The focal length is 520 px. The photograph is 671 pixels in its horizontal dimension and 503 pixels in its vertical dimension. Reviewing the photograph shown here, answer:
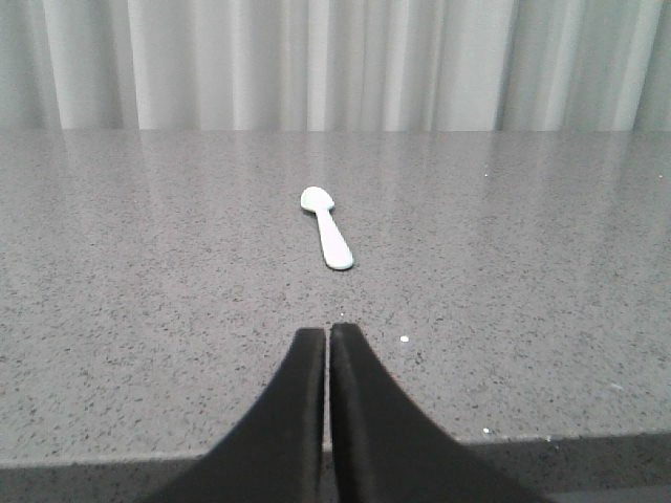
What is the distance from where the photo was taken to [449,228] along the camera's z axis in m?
0.484

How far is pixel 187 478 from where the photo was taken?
0.064m

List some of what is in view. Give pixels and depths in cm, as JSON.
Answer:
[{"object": "tabletop", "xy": [545, 313], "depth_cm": 35.4}, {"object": "spoon", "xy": [328, 227], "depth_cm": 45.5}]

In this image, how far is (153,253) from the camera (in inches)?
16.69

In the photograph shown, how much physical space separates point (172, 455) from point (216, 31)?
720 millimetres

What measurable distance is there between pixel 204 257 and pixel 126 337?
0.371 ft

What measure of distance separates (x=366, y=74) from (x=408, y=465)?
850 millimetres

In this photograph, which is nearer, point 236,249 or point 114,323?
point 114,323

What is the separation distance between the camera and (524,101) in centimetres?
88.8

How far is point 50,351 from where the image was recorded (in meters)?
0.304

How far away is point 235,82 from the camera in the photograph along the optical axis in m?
0.806

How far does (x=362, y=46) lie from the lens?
2.789ft

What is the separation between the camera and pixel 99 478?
0.238m

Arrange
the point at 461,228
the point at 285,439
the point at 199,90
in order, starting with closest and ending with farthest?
1. the point at 285,439
2. the point at 461,228
3. the point at 199,90

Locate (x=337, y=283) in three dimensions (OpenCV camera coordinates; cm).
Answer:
(0.9, 3.9, 38.4)

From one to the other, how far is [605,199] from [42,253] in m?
0.547

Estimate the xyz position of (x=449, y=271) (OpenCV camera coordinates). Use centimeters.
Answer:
(9.7, 3.2, 40.6)

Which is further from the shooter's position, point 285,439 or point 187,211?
point 187,211
